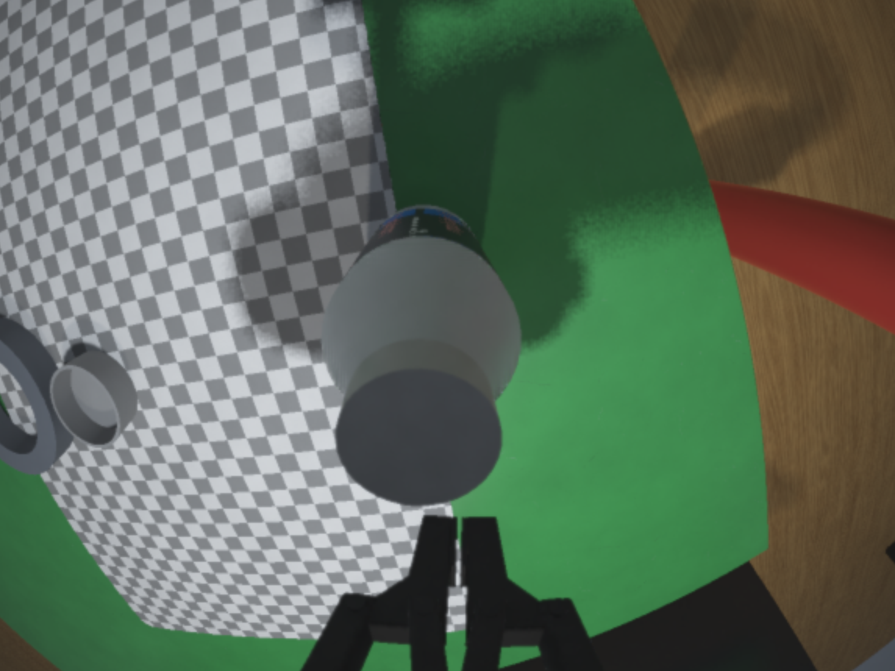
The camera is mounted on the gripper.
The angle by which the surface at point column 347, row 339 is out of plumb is 25°.
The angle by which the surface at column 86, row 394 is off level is 0°.
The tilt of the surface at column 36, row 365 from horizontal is 89°.
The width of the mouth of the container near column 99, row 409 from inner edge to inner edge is 5.1 cm.
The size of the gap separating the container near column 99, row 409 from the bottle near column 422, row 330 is 15.9 cm.
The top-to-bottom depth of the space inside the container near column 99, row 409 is 1.8 cm.
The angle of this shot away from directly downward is 22°.
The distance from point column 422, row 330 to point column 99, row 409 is 25.9 cm.
